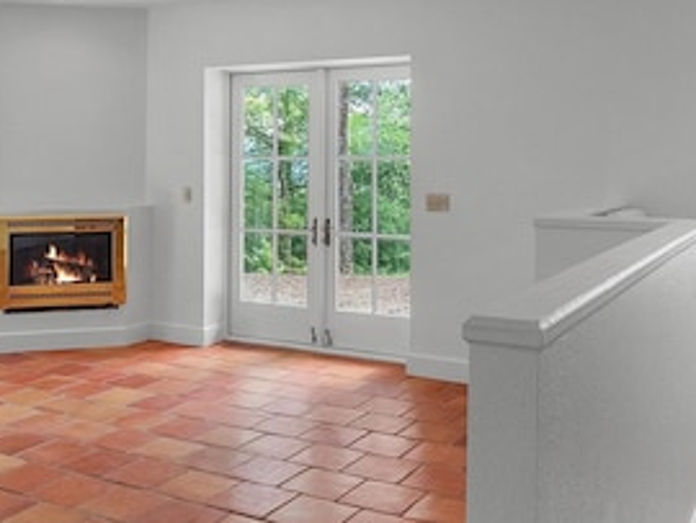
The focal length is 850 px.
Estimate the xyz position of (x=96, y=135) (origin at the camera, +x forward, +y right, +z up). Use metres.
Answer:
(6.21, -1.85, 0.94)

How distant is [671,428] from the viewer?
2.62 m

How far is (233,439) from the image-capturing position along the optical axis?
4194mm

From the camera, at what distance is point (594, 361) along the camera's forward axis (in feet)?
5.71

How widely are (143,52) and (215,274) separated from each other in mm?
1726

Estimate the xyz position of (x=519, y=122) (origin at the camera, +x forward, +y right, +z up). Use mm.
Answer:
(4882, 998, 818)

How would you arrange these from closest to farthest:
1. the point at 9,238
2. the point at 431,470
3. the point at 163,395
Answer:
the point at 431,470 < the point at 163,395 < the point at 9,238

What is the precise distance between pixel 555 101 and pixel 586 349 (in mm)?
3355

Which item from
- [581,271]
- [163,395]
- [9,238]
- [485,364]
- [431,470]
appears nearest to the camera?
[485,364]

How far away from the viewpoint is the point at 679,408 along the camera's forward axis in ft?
8.99

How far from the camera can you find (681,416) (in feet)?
9.16

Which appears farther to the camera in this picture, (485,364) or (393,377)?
(393,377)

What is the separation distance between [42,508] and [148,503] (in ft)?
1.30

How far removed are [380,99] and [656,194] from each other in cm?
190

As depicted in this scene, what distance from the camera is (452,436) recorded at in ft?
13.9

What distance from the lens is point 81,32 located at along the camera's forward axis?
6.07 m

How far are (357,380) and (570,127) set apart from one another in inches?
77.4

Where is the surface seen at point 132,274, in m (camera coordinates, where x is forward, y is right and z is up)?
(6.23, -1.56, -0.07)

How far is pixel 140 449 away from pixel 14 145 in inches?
118

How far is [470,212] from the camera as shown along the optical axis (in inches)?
201

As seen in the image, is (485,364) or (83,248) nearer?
(485,364)

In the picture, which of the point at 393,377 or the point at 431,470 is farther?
the point at 393,377

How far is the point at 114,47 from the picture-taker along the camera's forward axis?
614 centimetres
